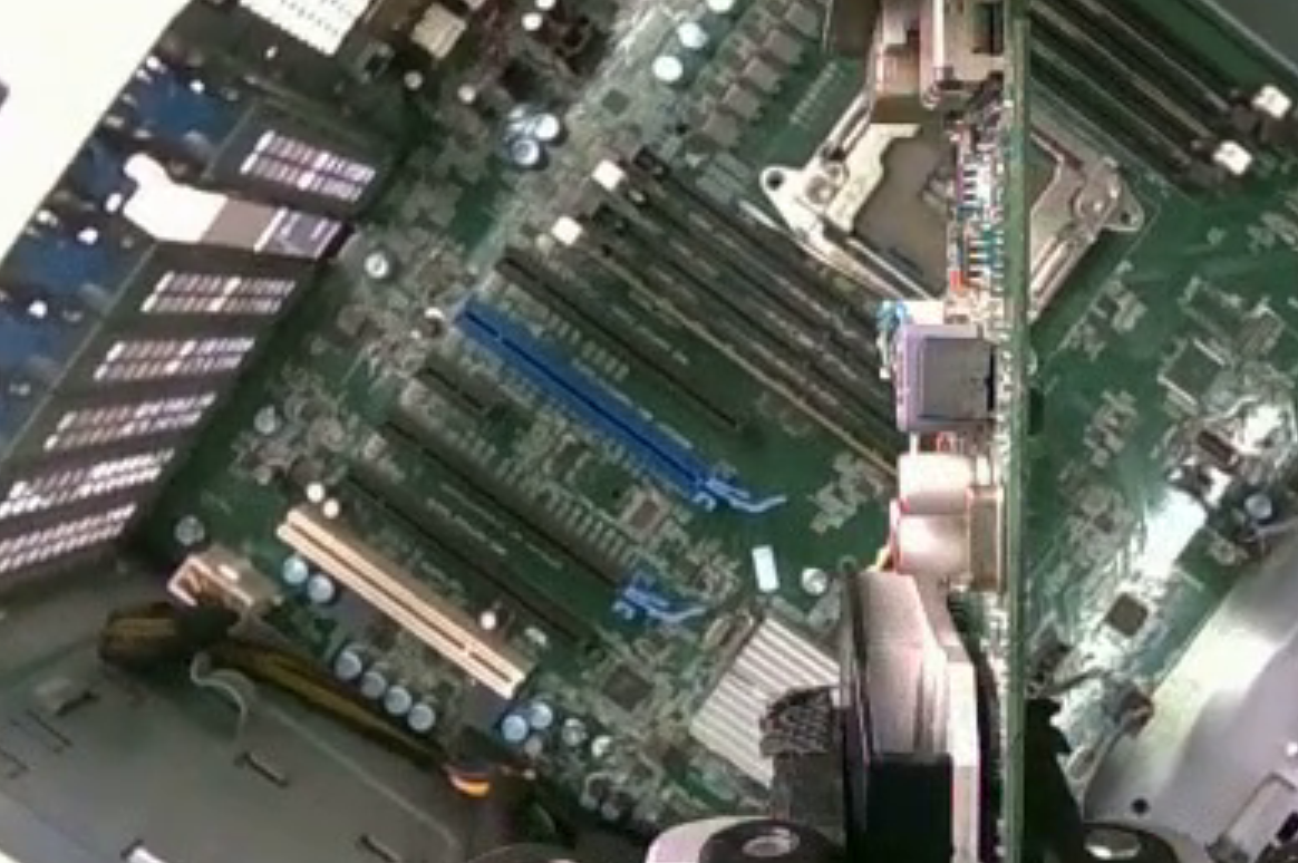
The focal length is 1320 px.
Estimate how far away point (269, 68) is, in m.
0.321
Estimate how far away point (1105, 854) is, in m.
0.110
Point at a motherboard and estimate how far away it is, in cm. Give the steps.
Position in the image: (557, 466)
Opposite edges: (404, 68), (1195, 629)
Size in pixels = sqrt((1195 - 404)^2 + (629 - 68)^2) = 970 px
Actual size ≈ 29.7 cm
Depth = focal length * actual size / size in pixels = 1320 * 29.7 / 970 = 40.4 cm
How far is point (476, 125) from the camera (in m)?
0.402
